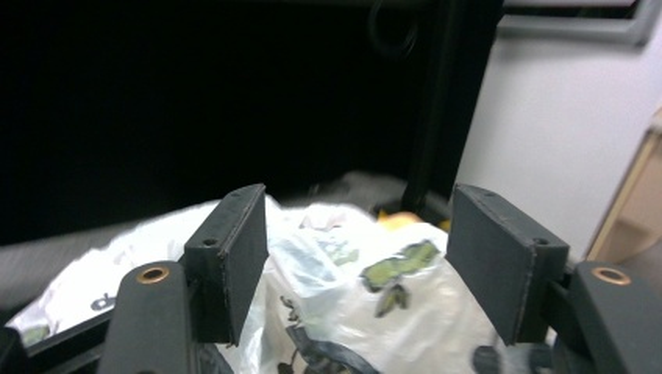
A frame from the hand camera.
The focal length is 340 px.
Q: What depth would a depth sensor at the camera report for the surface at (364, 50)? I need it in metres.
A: 1.39m from the camera.
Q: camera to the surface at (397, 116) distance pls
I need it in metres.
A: It's about 1.61m away.
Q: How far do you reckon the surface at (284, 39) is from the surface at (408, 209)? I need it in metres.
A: Just about 1.02m.
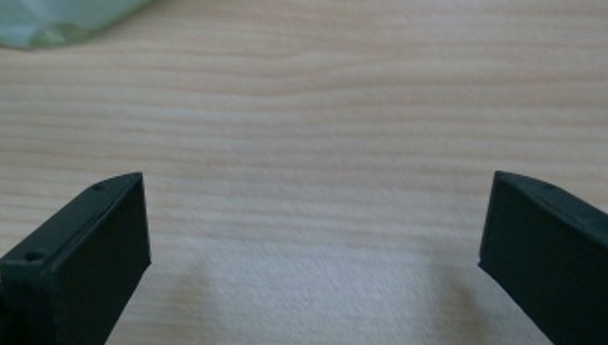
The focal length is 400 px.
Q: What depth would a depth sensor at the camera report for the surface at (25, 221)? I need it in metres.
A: 0.13m from the camera.
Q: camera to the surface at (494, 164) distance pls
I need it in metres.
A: It's about 0.14m away.
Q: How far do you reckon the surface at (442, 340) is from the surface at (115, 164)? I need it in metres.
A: Just about 0.12m.
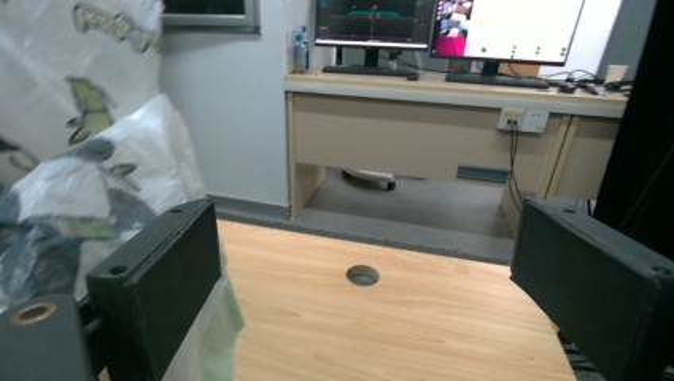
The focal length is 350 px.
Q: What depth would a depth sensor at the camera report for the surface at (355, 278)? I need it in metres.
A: 0.51m from the camera.
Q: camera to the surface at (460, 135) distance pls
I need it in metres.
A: It's about 1.43m away.
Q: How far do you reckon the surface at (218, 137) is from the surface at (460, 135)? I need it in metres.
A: Just about 1.13m.
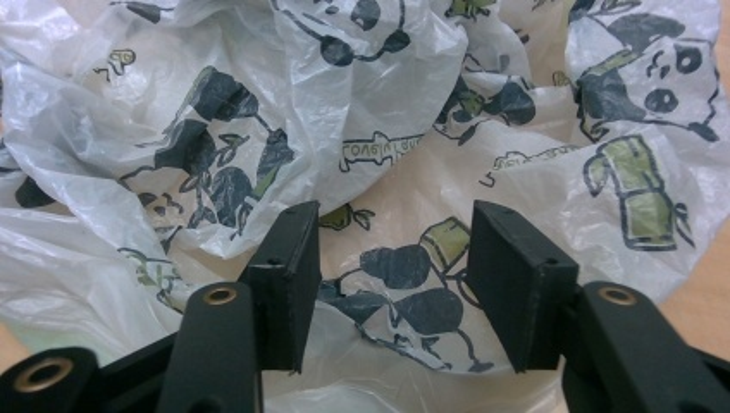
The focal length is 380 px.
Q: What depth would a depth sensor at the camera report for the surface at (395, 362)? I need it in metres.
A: 0.11m from the camera.
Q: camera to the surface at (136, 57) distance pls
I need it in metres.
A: It's about 0.19m away.
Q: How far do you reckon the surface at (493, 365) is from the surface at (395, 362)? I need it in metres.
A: Just about 0.03m.
